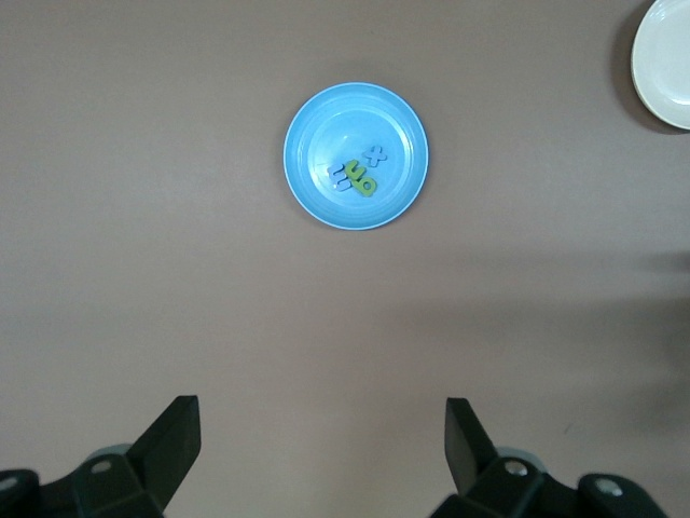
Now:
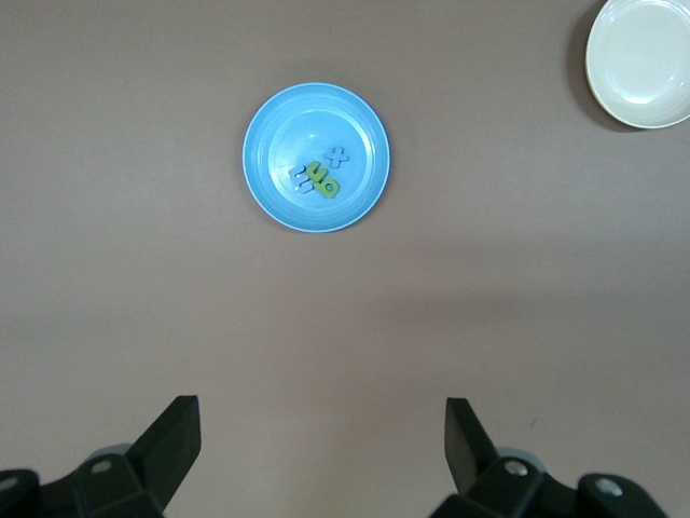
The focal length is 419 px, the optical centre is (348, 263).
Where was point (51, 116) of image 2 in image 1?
[103, 113]
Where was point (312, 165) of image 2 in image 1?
[350, 164]
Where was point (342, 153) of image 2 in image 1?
[380, 152]
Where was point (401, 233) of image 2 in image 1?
[437, 233]
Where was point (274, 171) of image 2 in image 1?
[313, 168]
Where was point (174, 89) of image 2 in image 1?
[219, 87]
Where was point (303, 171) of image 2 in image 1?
[342, 169]
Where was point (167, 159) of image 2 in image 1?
[210, 155]
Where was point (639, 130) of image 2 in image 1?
[686, 131]
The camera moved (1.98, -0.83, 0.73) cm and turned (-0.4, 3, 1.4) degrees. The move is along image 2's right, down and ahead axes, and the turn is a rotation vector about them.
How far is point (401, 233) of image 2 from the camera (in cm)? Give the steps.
Match in image 1: (437, 233)
Lens distortion: small
Corrected for the turn = (437, 233) rotated by (0.4, -3, -1.4) degrees = (414, 228)
Disparity in x = 414 - 401 = 13 px
Pixels from centre = 414 - 348 = 66 px
Depth = (focal length * move right - pixels from centre * move ahead) / disparity = (419 * 1.98 - 66 * 0.73) / 13 = (829.62 - 48.18) / 13 = 781.44 / 13 = 60.1 cm
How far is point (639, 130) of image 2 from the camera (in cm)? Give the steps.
Match in image 1: (686, 131)
Lens distortion: small
Corrected for the turn = (686, 131) rotated by (0.4, -3, -1.4) degrees = (649, 125)
Disparity in x = 649 - 639 = 10 px
Pixels from centre = 649 - 348 = 301 px
Depth = (focal length * move right - pixels from centre * move ahead) / disparity = (419 * 1.98 - 301 * 0.73) / 10 = (829.62 - 219.73) / 10 = 609.89 / 10 = 61.0 cm
